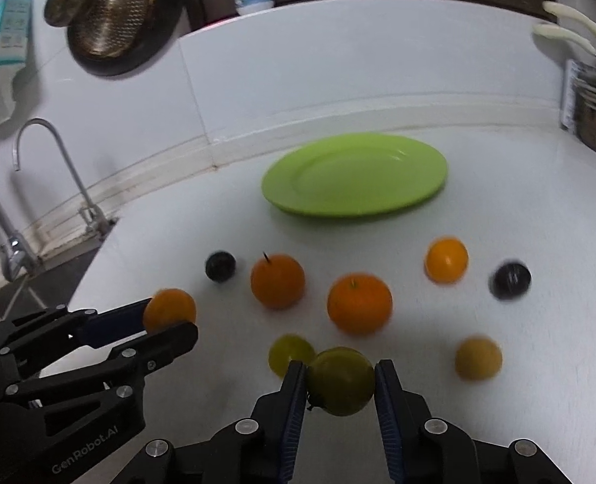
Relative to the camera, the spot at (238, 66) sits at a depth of 426 millimeters.
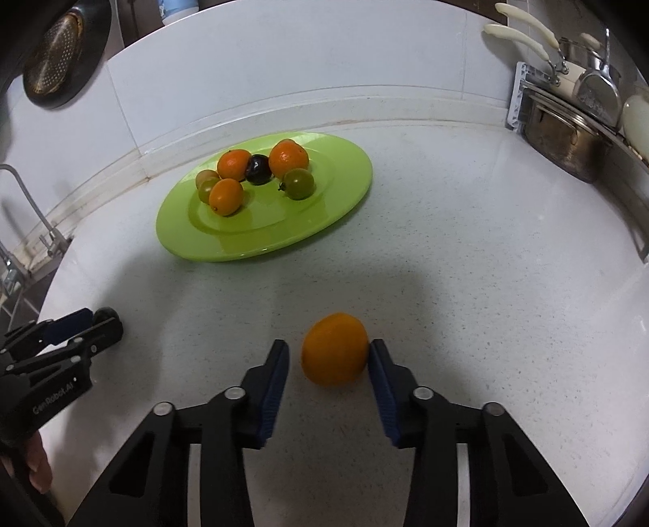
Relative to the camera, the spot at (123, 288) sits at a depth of 177 millimeters.
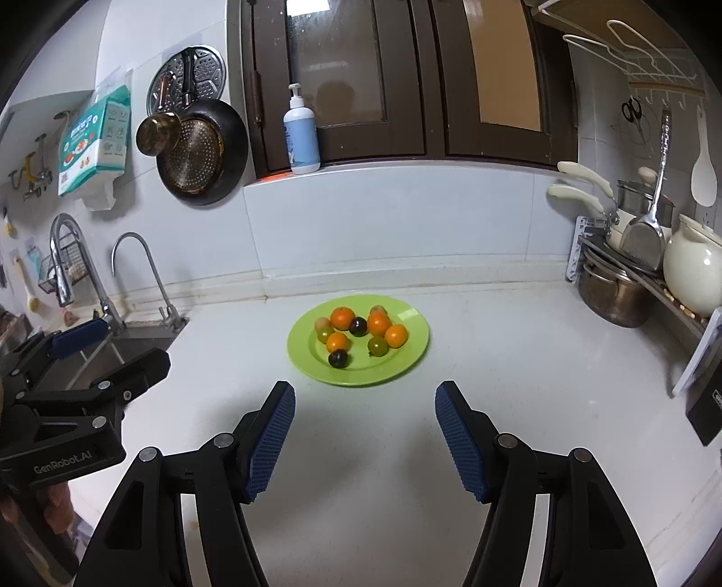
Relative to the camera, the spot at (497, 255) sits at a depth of 542 millimeters.
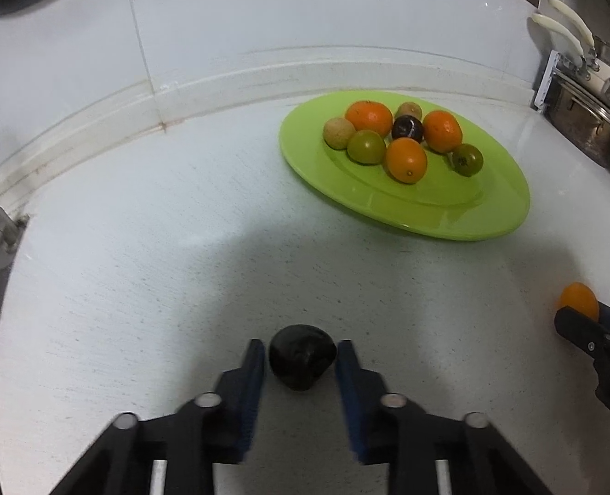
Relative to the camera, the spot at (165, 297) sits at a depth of 143 millimeters.
